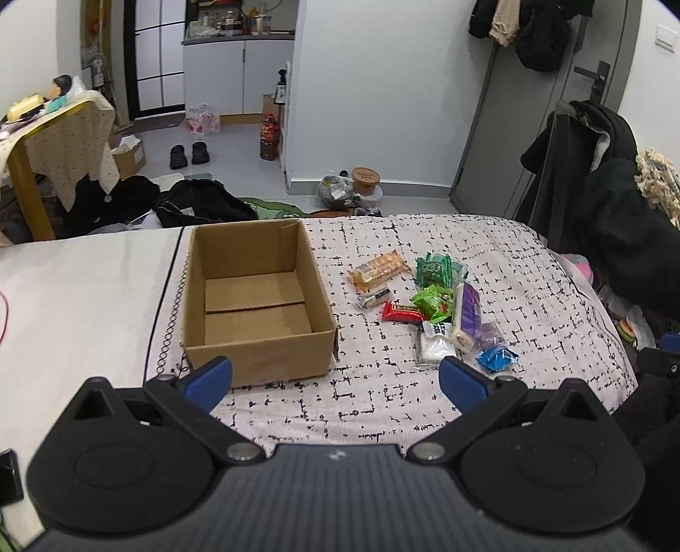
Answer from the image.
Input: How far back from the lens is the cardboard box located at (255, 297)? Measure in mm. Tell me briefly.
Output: Depth: 441 millimeters.
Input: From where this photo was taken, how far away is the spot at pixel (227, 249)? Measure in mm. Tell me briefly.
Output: It's 430 millimeters away.
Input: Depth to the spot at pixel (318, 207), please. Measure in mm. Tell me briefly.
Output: Somewhere near 1462 millimeters.
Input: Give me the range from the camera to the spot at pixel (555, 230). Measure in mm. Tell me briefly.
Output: 561 millimeters.
